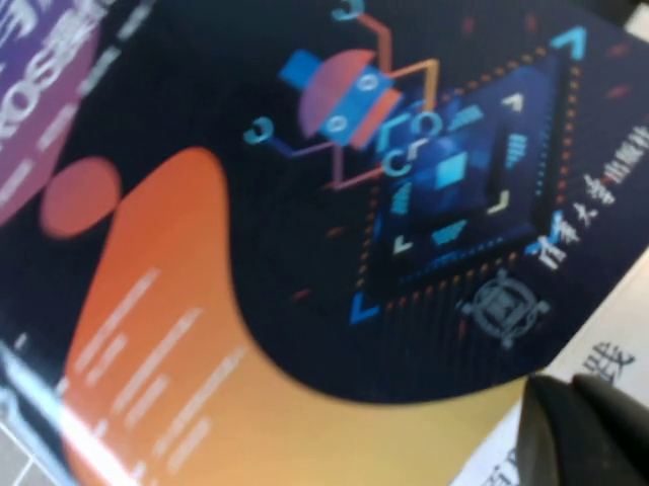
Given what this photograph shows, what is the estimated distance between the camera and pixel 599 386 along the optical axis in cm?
11.0

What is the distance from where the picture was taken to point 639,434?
0.302 ft

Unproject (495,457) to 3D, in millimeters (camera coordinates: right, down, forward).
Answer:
(41, 48, 148)

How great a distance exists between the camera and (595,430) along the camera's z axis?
9.3 centimetres

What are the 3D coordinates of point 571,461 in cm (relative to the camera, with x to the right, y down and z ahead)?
(3.4, 2.8, 8.5)

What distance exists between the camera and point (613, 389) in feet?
0.36

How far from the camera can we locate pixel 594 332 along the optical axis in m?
0.15

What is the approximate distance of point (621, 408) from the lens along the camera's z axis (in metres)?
0.10

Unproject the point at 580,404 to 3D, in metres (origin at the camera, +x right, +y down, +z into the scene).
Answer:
(0.042, 0.024, 0.101)

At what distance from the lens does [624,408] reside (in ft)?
0.33

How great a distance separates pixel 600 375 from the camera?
143 mm

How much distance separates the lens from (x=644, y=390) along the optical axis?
0.14 meters
